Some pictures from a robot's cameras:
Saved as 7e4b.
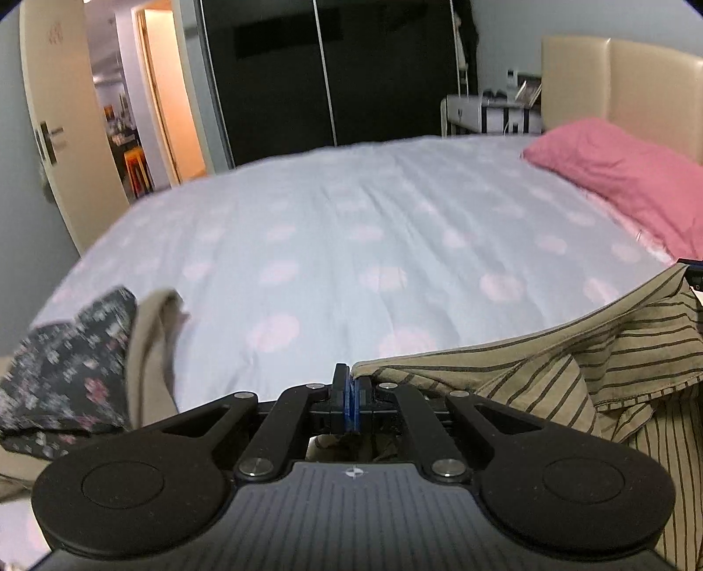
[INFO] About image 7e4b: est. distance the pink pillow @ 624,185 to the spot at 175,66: 13 feet.
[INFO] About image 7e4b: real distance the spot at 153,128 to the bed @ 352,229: 12 feet.
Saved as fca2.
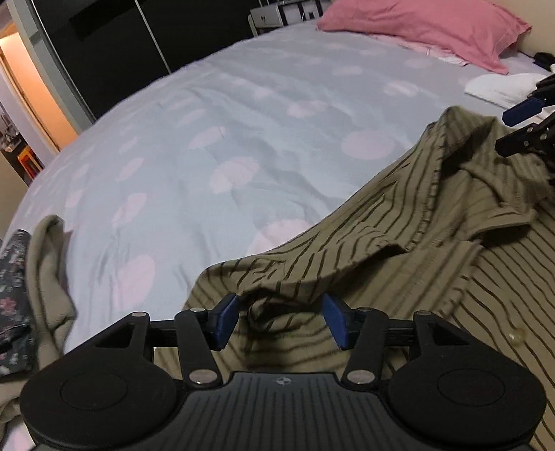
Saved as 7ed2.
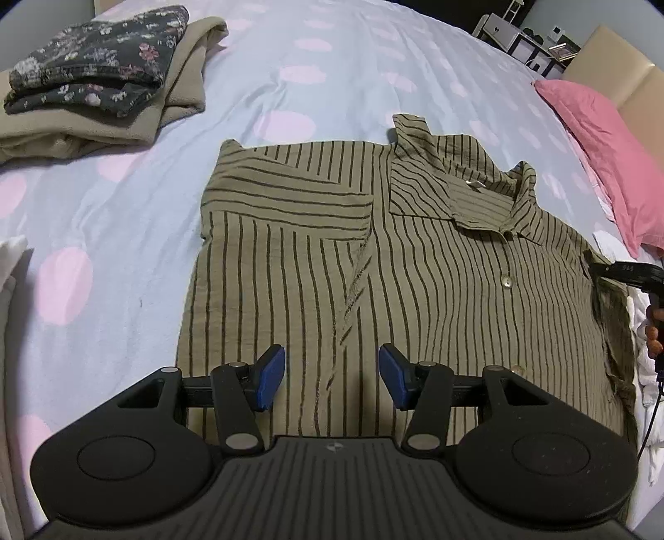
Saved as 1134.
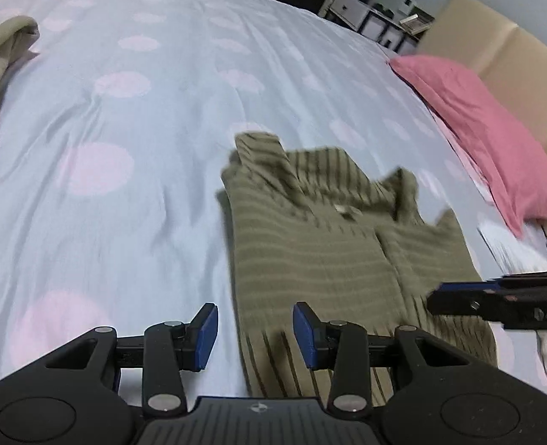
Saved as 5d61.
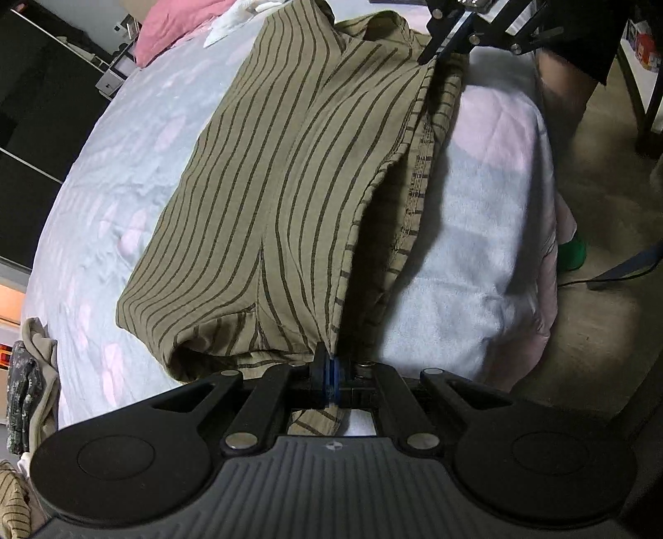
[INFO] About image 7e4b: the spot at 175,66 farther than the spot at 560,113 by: 5 feet.
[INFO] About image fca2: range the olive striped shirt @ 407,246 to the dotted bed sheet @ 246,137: 1 foot.
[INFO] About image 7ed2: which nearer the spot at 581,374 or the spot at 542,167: The spot at 581,374.
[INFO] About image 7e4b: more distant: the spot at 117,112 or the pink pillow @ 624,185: The spot at 117,112.
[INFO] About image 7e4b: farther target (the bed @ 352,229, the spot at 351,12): The spot at 351,12.
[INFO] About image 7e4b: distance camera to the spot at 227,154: 7 feet.
